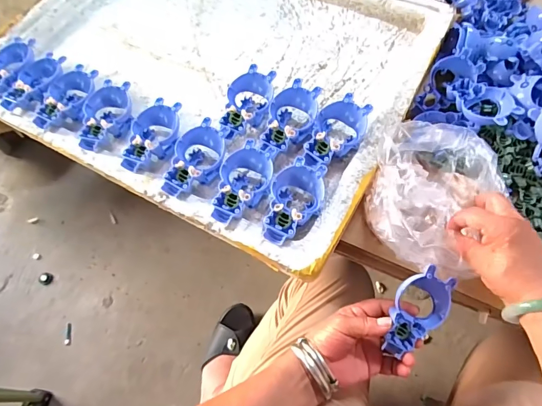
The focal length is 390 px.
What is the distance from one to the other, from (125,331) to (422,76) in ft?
2.64

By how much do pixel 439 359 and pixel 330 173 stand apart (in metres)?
0.56

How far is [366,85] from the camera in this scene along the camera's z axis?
0.53 m

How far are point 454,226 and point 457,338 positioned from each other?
530 mm

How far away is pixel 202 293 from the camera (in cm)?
92.5

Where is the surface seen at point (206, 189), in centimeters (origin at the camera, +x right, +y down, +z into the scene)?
(-8.0, -1.7, 49.2)

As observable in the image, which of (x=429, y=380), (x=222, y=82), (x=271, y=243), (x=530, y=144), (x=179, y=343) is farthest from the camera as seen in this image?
(x=179, y=343)

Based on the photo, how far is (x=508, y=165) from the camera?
1.548 feet

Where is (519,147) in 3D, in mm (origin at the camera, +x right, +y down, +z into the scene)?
(316, -71, 479)

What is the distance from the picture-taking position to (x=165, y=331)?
900 mm

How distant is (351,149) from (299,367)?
0.26 m

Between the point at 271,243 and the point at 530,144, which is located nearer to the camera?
the point at 271,243

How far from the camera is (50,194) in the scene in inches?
42.28

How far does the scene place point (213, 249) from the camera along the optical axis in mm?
954

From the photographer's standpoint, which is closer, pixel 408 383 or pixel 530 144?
pixel 530 144

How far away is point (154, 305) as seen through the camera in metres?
0.93

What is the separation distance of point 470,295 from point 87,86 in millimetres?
558

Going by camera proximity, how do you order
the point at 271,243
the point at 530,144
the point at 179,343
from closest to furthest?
the point at 271,243 → the point at 530,144 → the point at 179,343

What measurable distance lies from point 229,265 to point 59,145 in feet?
1.63

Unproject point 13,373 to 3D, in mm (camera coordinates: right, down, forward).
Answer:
(-558, 370, 898)

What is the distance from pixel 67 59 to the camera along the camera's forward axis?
0.57 meters

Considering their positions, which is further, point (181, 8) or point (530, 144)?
point (181, 8)

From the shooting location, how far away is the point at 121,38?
61.7 cm
